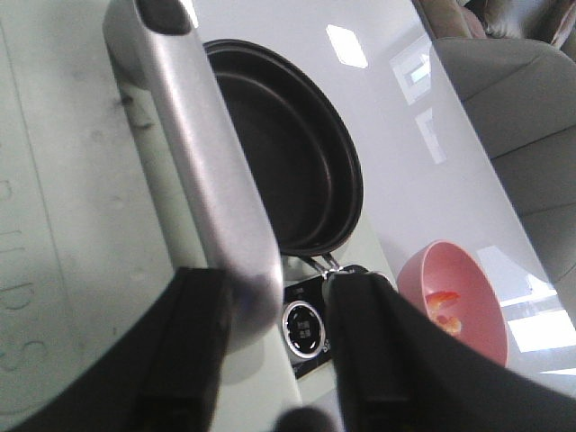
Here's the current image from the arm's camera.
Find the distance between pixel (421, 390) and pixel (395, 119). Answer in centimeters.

55.7

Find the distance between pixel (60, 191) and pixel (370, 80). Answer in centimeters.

51.0

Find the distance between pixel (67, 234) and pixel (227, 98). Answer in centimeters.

19.0

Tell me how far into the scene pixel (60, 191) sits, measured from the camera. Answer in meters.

0.150

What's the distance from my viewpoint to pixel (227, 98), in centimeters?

31.5

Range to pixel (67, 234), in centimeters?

14.6

